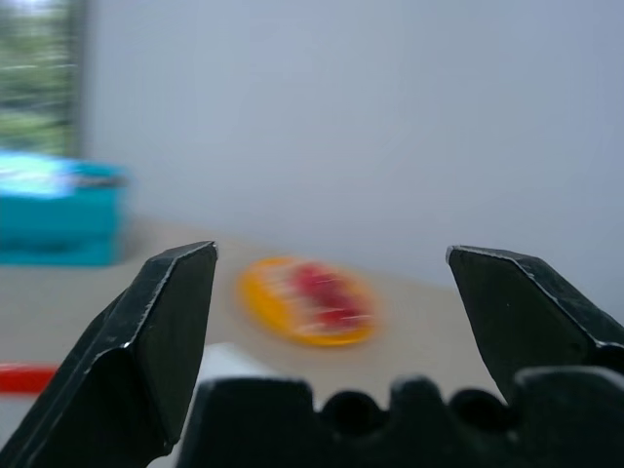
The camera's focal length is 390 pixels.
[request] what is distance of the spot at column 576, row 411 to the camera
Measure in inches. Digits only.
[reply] 2
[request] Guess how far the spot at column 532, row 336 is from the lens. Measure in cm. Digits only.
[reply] 7
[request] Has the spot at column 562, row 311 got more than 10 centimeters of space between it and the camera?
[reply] no
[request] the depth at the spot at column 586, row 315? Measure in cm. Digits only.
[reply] 6
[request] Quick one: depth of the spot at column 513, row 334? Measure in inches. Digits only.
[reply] 3
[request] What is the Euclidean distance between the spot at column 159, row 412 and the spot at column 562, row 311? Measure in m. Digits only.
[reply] 0.07
